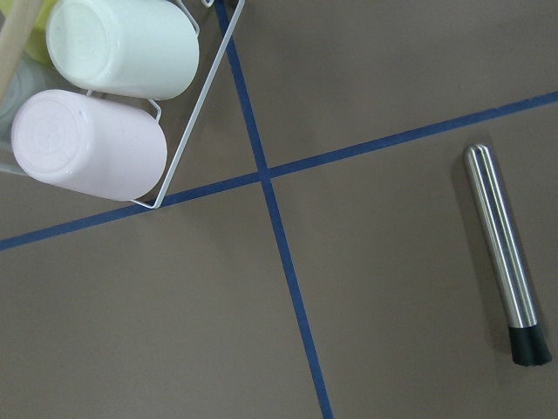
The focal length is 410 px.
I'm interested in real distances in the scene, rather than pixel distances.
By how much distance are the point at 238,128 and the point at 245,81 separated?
0.155ft

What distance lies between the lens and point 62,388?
1.320 ft

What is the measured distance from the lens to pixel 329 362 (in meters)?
0.39

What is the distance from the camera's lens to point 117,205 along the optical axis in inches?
15.87

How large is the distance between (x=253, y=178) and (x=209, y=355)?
0.18 meters

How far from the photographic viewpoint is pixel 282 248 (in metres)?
0.40

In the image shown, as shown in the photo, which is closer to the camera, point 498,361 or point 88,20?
point 88,20

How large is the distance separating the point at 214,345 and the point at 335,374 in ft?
0.40

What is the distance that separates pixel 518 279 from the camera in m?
0.37

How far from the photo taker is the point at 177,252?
40.1cm

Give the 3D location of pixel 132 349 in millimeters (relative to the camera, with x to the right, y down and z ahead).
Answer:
(-146, 136, 400)

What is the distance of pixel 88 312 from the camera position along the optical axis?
0.40 meters

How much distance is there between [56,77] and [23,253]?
0.685 ft

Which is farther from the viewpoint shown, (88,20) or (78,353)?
(78,353)

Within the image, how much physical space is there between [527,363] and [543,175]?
0.581 feet

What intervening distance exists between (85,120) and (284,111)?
0.669ft

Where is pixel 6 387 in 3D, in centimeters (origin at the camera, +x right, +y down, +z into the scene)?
(-27.4, 17.6, 40.4)

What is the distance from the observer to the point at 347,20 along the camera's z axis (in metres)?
0.40

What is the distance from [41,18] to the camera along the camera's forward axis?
258 millimetres

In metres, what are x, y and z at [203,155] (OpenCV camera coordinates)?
(-0.075, -0.056, 0.401)
